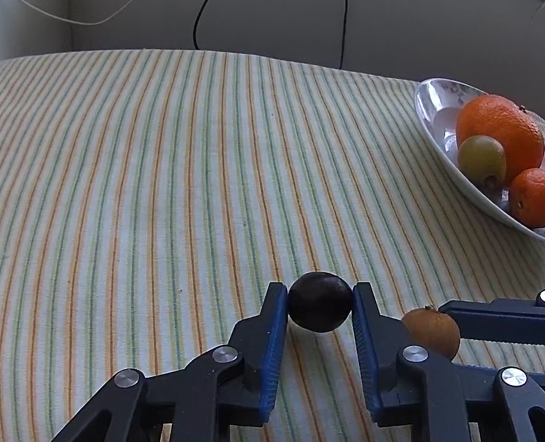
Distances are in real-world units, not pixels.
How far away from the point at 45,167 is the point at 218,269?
0.396 feet

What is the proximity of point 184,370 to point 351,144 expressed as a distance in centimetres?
17.5

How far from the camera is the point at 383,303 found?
144mm

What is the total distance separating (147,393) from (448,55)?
23.85 inches

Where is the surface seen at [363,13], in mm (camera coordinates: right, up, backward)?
(124, 306, -400)

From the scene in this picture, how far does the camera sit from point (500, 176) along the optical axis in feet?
0.514

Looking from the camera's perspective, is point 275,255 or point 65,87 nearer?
point 275,255

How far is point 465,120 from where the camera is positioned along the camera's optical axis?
19.0 cm

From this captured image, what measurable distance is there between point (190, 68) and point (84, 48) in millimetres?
311

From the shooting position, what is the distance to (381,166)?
0.201m

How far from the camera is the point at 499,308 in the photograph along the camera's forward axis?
104 mm

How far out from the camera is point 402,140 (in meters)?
0.223

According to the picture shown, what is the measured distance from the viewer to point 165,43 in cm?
41.0

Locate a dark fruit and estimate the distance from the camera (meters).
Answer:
(319, 301), 0.113 meters

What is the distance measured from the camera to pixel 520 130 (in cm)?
16.3

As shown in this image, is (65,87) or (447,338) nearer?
(447,338)

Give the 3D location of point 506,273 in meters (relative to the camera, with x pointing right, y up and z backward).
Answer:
(0.144, -0.035, -0.165)

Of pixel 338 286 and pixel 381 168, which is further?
pixel 381 168
